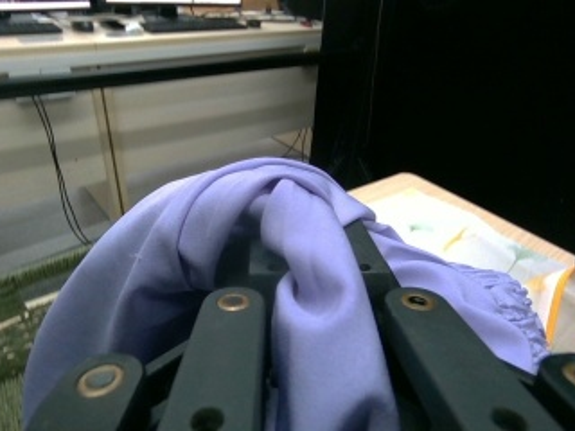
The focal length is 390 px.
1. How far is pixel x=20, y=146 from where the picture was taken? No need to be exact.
It's 1.1 m away.
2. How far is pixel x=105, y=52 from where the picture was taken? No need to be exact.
It's 1.2 m away.
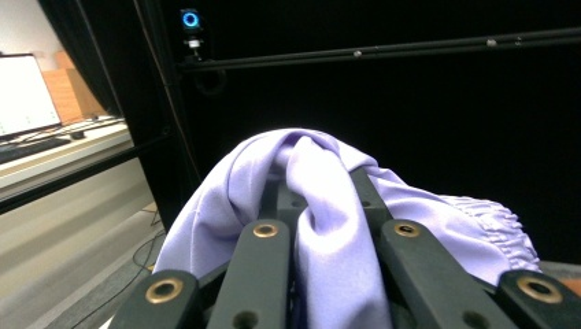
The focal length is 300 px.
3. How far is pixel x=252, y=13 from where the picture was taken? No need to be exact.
It's 1.2 m away.
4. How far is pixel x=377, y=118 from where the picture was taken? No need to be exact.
It's 1.2 m away.
